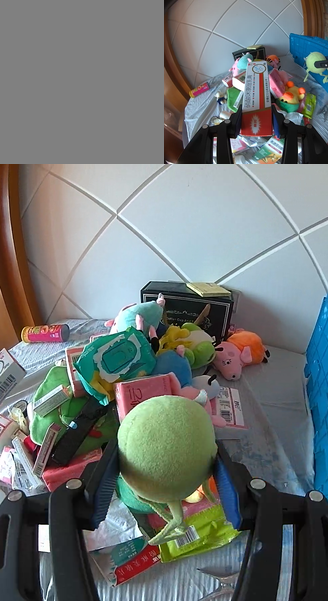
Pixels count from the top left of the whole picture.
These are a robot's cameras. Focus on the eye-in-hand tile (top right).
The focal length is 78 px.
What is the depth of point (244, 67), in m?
0.439
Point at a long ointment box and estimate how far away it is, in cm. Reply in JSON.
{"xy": [257, 96], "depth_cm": 10.7}
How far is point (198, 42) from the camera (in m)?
0.460
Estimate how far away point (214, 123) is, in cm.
30.9
